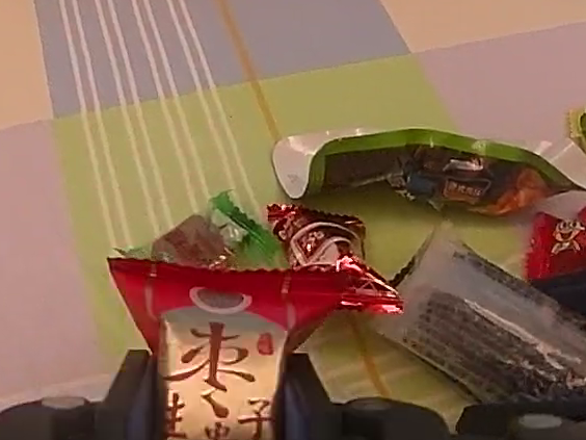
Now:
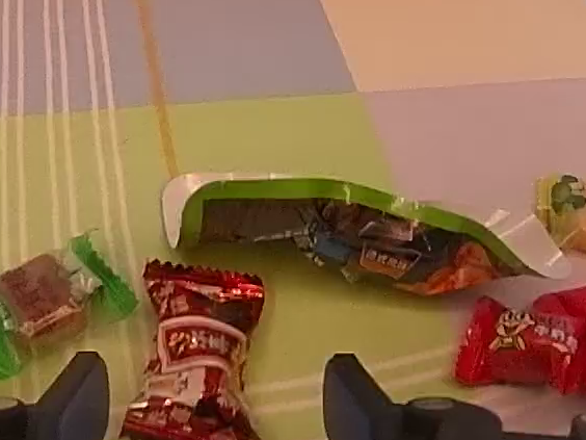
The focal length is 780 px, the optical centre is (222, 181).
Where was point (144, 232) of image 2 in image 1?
[265, 190]
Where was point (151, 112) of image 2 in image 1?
[246, 88]
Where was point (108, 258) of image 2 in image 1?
[247, 212]
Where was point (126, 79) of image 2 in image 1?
[219, 61]
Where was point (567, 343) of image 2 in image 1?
out of view
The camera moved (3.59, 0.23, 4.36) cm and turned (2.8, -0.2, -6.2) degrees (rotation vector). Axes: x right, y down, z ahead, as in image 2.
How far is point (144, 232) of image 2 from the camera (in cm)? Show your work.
In image 1: (265, 190)
Lens distortion: small
Corrected for the turn = (265, 190) rotated by (-2.8, 0.2, 6.2) degrees = (265, 233)
Parallax in x = 265 - 144 = 121 px
Pixels from centre = 265 - 222 = 43 px
Depth = (focal length · move right - pixels from centre · move ahead) / parallax = (780 · 3.59 - 43 · 4.36) / 121 = (2800.2 - 187.48) / 121 = 2612.72 / 121 = 21.6 cm
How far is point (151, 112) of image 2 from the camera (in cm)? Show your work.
In image 1: (246, 88)
Lens distortion: small
Corrected for the turn = (246, 88) rotated by (-2.8, 0.2, 6.2) degrees = (256, 130)
Parallax in x = 256 - 151 = 105 px
Pixels from centre = 256 - 222 = 34 px
Depth = (focal length · move right - pixels from centre · move ahead) / parallax = (780 · 3.59 - 34 · 4.36) / 105 = (2800.2 - 148.24) / 105 = 2651.96 / 105 = 25.3 cm
